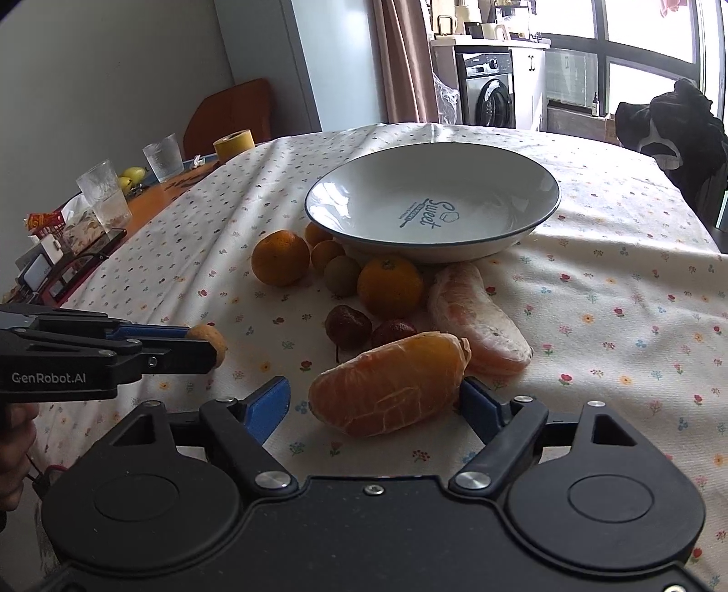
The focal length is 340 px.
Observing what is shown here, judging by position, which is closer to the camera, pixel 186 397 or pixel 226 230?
pixel 186 397

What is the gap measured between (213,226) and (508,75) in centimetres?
205.8

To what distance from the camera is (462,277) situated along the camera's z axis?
0.201m

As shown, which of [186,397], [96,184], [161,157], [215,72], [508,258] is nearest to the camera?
[186,397]

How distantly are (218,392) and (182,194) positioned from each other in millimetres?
434

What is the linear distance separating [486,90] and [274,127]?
45.96 inches

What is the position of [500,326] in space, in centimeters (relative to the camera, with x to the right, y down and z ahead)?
(7.1, 1.6, 16.8)

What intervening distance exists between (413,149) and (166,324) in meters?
0.293

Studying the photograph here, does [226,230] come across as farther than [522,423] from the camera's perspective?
Yes

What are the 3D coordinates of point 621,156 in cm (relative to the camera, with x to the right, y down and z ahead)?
(37.0, -20.4, 35.5)

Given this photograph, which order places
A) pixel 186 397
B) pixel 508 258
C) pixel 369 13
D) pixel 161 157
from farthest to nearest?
pixel 369 13 → pixel 161 157 → pixel 508 258 → pixel 186 397

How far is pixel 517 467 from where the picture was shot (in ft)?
0.202

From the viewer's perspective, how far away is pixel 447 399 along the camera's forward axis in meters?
0.145

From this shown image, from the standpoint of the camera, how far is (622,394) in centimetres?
12.9

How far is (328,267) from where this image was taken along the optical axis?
0.227m

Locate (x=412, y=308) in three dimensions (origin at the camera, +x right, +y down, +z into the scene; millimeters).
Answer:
(27, 7, 194)

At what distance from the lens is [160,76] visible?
973 millimetres

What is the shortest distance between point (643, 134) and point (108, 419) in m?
1.375

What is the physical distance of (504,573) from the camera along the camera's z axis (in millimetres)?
32

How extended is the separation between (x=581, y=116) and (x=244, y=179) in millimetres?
2642

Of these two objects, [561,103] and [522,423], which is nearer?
[522,423]

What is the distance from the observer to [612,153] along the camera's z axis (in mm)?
367

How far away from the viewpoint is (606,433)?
68 millimetres
